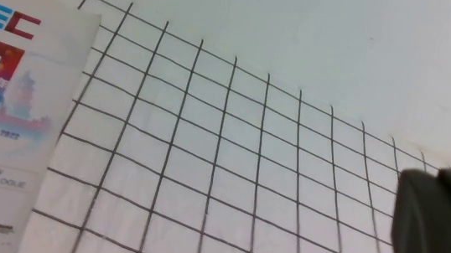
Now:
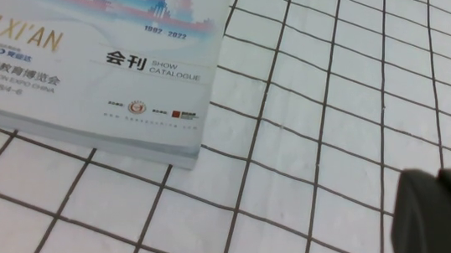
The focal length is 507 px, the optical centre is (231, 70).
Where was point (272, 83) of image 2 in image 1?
[102, 188]
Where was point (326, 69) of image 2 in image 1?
[159, 173]
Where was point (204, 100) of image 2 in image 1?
[25, 210]
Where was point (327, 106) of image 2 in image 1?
[153, 213]
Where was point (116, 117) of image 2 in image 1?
out of view
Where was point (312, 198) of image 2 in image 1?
out of view
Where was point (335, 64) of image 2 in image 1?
[169, 167]
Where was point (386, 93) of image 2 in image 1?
[213, 199]
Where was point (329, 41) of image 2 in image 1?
[168, 142]
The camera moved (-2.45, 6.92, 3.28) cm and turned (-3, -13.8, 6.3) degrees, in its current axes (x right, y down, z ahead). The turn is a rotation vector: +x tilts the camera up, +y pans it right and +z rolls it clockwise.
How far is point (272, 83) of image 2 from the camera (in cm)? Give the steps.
Same point in image 1: (102, 188)
Lens distortion: small
Corrected for the turn = (102, 188) rotated by (3, 13.8, -6.3) degrees = (239, 164)
Shift in y = 164 − 83 = 81 px
Pixels from centre = 164 − 70 = 94 px
Depth = (focal length × move down − pixels from centre × move ahead) / shift = (507 × 6.92 − 94 × 3.28) / 81 = (3508.44 − 308.32) / 81 = 3200.12 / 81 = 39.5 cm
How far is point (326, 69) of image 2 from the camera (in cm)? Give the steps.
Same point in image 1: (159, 173)
Lens distortion: small
Corrected for the turn = (159, 173) rotated by (3, 13.8, -6.3) degrees = (292, 146)
Shift in y = 146 − 69 = 77 px
Pixels from centre = 146 − 70 = 76 px
Depth = (focal length × move down − pixels from centre × move ahead) / shift = (507 × 6.92 − 76 × 3.28) / 77 = (3508.44 − 249.28) / 77 = 3259.16 / 77 = 42.3 cm
